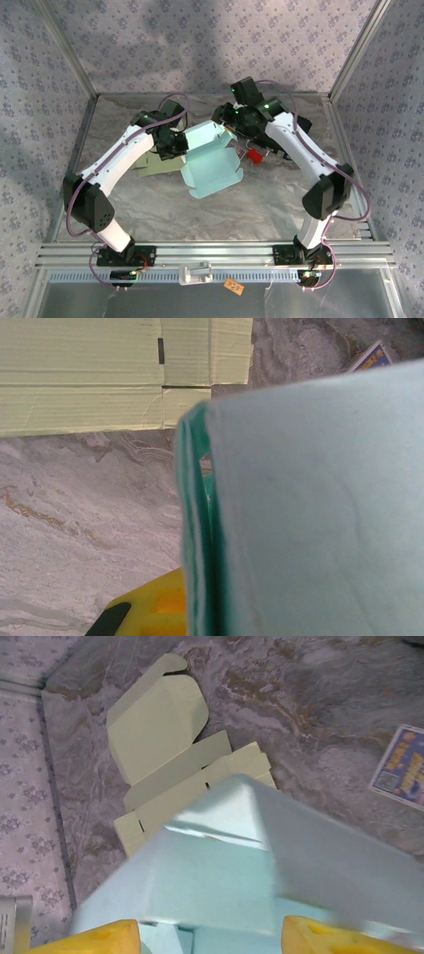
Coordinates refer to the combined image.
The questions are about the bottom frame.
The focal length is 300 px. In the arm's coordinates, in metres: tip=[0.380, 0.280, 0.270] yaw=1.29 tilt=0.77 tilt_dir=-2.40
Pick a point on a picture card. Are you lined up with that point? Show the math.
Picture card: at (417, 772)
Going straight down, the gripper lands at: (375, 838)
Gap right in the picture ≈ 0.033 m
Gap up in the picture ≈ 0.059 m
Picture right, in the arm's axes = (cos(yaw), sin(yaw)) = (cos(1.29), sin(1.29)) = (0.277, 0.961)
Picture up, in the arm's axes = (-sin(yaw), cos(yaw)) = (-0.961, 0.277)
Move = gap right × picture right + gap up × picture up = 0.033 × (0.277, 0.961) + 0.059 × (-0.961, 0.277) = (-0.048, 0.048) m
Goal = tip + move = (0.380, 0.280) + (-0.048, 0.048) = (0.332, 0.328) m
Distance to move = √((-0.048)² + 0.048²) = 0.068 m
Lined up (within 0.02 m)? 0.068 ≥ 0.02, so no
